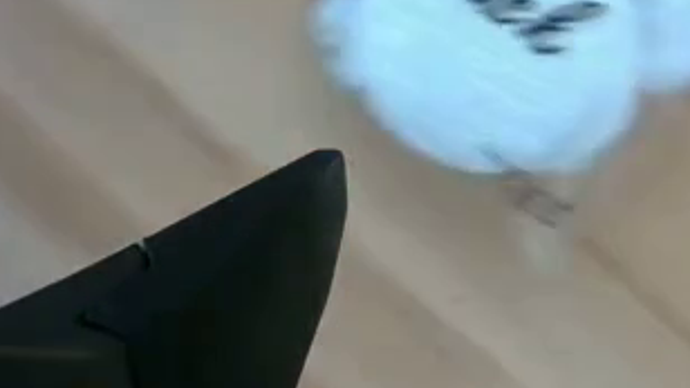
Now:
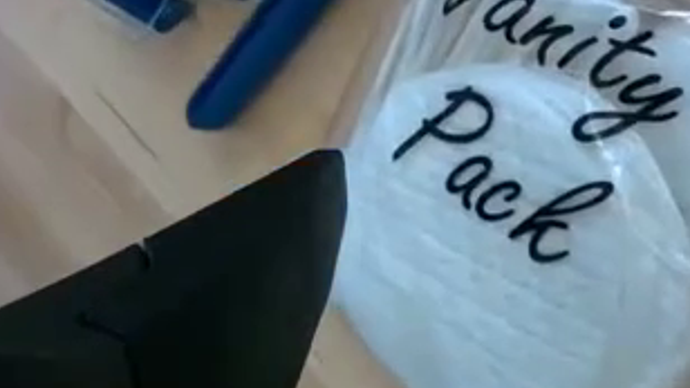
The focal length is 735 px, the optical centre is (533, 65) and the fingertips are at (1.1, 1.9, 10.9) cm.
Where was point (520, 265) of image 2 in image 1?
[523, 54]
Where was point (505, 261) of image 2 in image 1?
[511, 51]
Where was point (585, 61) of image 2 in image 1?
out of view
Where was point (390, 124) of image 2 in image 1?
out of view
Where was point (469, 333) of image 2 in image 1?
[475, 100]
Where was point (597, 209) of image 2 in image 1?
[591, 20]
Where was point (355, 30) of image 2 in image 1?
out of view
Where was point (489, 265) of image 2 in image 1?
[496, 54]
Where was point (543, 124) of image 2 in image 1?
out of view
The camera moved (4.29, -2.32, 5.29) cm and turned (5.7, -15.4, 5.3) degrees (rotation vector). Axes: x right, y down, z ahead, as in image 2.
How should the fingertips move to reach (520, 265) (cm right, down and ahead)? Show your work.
In image 1: (523, 54)
Lens distortion: small
With the camera's turn undone = (523, 54) rotated by (-5.7, 15.4, -5.3) degrees = (727, 120)
Parallax in x = 727 - 520 = 207 px
Pixels from centre = 727 - 533 = 194 px
Depth = (focal length * move right - pixels from centre * move ahead) / parallax = (735 * 4.29 - 194 * 5.29) / 207 = (3153.15 - 1026.26) / 207 = 2126.89 / 207 = 10.3 cm
Right of the camera = (x - centre x) * depth / focal length = (520 - 533) * 10.3 / 735 = -0.2 cm
Down from the camera = (y - centre y) * depth / focal length = (265 - 65) * 10.3 / 735 = 2.8 cm
From the fingertips = (right, down, depth) - fingertips = (-0.2, 2.8, 10.3) - (1.1, 1.9, 10.9) = (-1.3, 0.9, -0.6) cm
If I closed now, would that point be between the fingertips? yes
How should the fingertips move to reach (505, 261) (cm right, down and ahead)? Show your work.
In image 1: (511, 51)
Lens distortion: small
With the camera's turn undone = (511, 51) rotated by (-5.7, 15.4, -5.3) degrees = (714, 118)
Parallax in x = 714 - 505 = 209 px
Pixels from centre = 714 - 533 = 181 px
Depth = (focal length * move right - pixels from centre * move ahead) / parallax = (735 * 4.29 - 181 * 5.29) / 209 = (3153.15 - 957.49) / 209 = 2195.66 / 209 = 10.5 cm
Right of the camera = (x - centre x) * depth / focal length = (505 - 533) * 10.5 / 735 = -0.4 cm
Down from the camera = (y - centre y) * depth / focal length = (261 - 65) * 10.5 / 735 = 2.8 cm
From the fingertips = (right, down, depth) - fingertips = (-0.4, 2.8, 10.5) - (1.1, 1.9, 10.9) = (-1.5, 0.9, -0.4) cm
If I closed now, would that point be between the fingertips? yes
